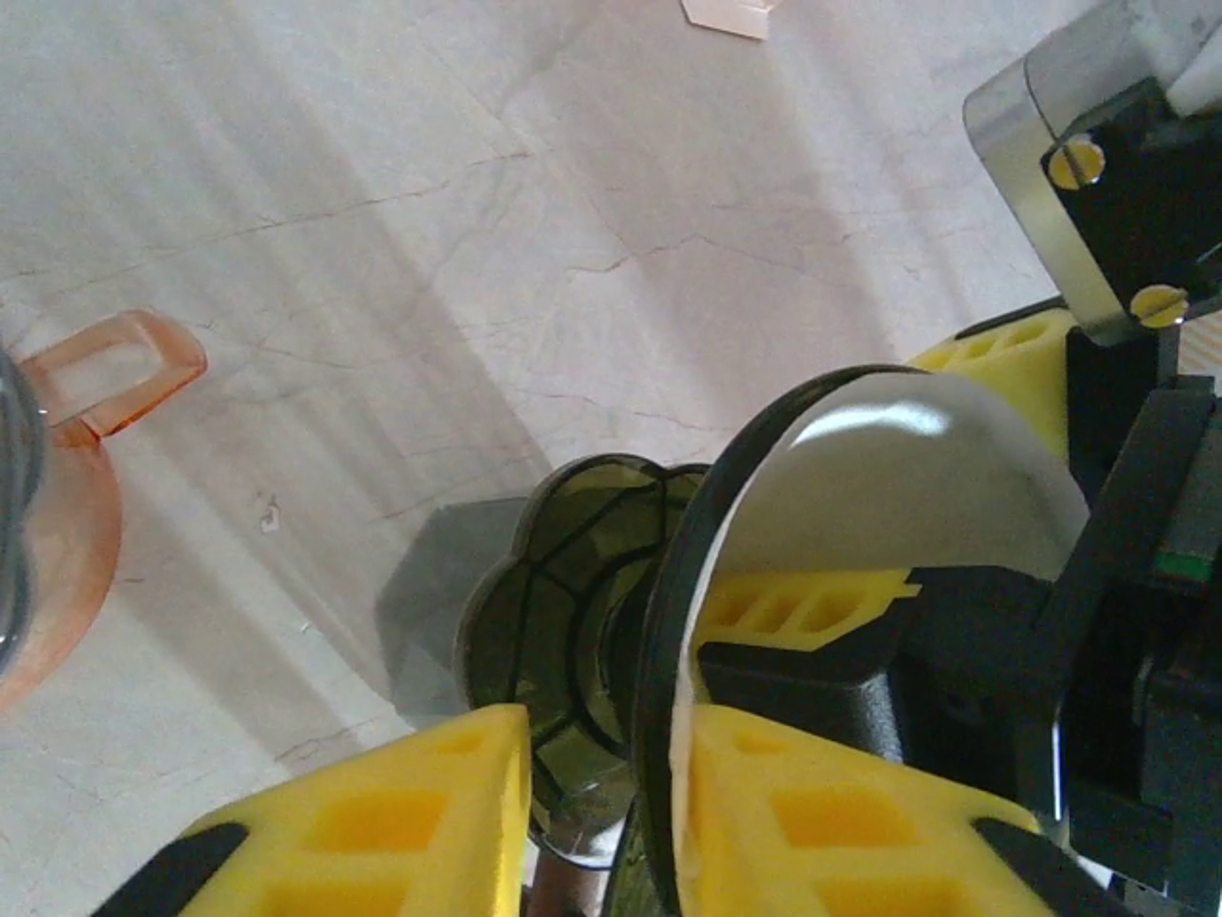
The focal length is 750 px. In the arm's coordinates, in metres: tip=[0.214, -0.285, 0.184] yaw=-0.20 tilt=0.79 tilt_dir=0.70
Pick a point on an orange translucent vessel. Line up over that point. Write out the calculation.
Orange translucent vessel: pixel (104, 377)
Where the gripper would land: (316, 637)
Offset right in the image: about -0.060 m
Offset up in the image: about 0.071 m
Image right, in the arm's axes = (cos(yaw), sin(yaw)) = (cos(-0.20), sin(-0.20)) = (0.980, -0.199)
Image up, in the arm's axes = (-sin(yaw), cos(yaw)) = (0.199, 0.980)
Move = offset right * image right + offset up * image up = -0.060 * (0.980, -0.199) + 0.071 * (0.199, 0.980) = (-0.045, 0.082) m
Target = tip + move = (0.214, -0.285) + (-0.045, 0.082) = (0.169, -0.203) m
Length of the move = sqrt((-0.045)^2 + 0.082^2) = 0.094 m
Lined up before the move (within 0.02 m)? 0.094 >= 0.02, so no
